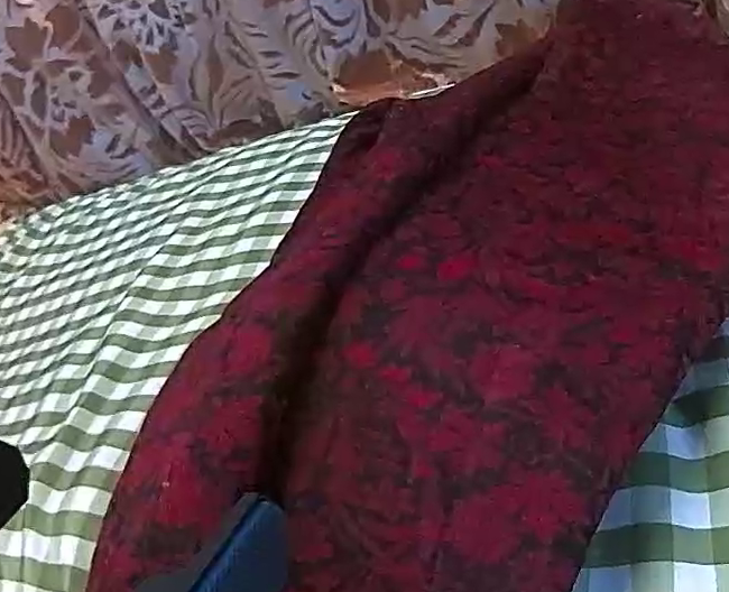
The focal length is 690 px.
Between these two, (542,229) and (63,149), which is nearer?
(542,229)

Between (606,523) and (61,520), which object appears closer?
(606,523)

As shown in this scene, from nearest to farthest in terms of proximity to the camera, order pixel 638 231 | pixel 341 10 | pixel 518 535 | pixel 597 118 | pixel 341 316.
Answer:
pixel 518 535, pixel 341 316, pixel 638 231, pixel 597 118, pixel 341 10

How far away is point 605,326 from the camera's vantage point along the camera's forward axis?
0.20 metres

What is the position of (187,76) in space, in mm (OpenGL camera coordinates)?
(-199, 227, -700)

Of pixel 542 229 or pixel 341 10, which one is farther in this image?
pixel 341 10

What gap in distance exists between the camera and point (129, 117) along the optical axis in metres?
0.76

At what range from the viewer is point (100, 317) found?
51.7cm

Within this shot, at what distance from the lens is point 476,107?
0.32m

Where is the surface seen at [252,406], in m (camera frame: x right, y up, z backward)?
(-0.031, -0.029, -0.188)

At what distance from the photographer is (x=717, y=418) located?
22.9cm

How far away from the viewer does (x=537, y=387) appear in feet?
0.62

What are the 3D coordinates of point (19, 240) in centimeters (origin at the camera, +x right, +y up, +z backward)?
(-43.1, 6.7, -77.6)

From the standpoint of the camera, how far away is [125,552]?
7.12 inches

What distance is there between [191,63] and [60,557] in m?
0.53

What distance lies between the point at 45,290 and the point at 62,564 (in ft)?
1.28

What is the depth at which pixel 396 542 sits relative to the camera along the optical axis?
7.04 inches

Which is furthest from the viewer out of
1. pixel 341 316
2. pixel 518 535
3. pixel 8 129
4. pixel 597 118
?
pixel 8 129

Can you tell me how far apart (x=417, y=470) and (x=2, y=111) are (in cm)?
80.4

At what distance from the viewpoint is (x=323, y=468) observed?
7.52 inches

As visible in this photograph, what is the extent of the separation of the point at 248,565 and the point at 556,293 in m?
0.14

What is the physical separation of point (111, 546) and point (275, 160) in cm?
47.0

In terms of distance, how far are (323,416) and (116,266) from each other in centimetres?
45.0
